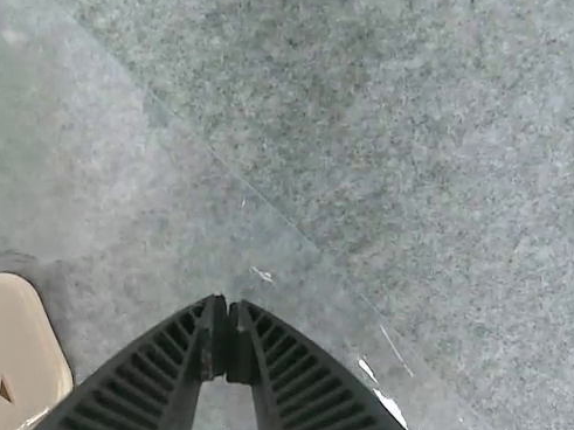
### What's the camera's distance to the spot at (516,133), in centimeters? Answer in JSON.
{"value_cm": 24}

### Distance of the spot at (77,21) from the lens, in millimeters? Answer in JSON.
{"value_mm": 240}

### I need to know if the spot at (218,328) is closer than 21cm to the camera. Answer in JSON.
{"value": true}

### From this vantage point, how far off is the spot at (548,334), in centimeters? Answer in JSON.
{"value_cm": 24}

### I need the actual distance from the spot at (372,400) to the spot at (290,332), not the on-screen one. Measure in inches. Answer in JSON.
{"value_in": 1}

